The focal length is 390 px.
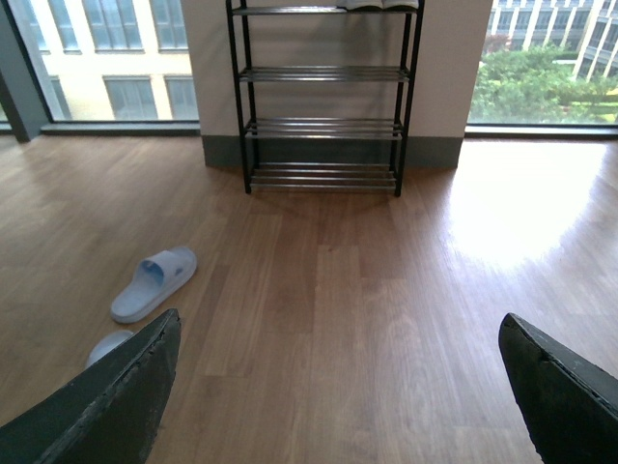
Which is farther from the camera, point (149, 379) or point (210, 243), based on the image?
point (210, 243)

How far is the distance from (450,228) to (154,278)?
783 millimetres

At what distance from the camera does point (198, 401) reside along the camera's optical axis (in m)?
0.632

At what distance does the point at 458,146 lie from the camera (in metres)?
1.368

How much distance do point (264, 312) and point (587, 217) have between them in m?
0.996

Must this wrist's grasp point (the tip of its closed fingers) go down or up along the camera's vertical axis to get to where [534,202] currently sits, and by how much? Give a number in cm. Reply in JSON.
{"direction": "up", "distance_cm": 13.0}

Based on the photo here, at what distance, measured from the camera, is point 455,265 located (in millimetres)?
929

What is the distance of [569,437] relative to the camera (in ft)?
0.248

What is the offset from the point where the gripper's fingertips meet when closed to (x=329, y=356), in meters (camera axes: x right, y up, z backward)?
(0.030, -0.197, -0.604)

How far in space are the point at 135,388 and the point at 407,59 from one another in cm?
128.7

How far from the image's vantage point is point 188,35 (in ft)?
3.902

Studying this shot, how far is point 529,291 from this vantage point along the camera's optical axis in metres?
0.844

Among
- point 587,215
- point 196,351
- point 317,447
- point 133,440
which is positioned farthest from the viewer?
point 587,215

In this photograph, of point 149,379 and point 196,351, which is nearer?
point 149,379

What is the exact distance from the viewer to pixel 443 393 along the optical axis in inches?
25.15

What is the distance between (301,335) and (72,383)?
0.695 m

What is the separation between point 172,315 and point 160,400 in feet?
0.063

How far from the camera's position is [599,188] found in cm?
129.0

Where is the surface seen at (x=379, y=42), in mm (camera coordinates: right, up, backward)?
(213, 586, -1151)

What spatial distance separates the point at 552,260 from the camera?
3.089ft

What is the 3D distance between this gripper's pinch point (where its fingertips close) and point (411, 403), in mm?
603

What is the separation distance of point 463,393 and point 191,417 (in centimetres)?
44.5

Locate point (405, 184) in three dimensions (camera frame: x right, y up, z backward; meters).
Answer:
(0.331, 0.181, -1.331)

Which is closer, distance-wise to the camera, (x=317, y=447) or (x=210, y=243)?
(x=317, y=447)

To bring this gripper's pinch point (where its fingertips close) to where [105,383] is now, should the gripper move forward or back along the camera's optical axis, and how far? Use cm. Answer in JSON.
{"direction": "back", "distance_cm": 3.0}

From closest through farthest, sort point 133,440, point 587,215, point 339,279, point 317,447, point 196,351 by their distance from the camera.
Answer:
1. point 133,440
2. point 317,447
3. point 196,351
4. point 339,279
5. point 587,215

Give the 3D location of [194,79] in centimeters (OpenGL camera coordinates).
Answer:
(-37.9, 51.8, -126.4)
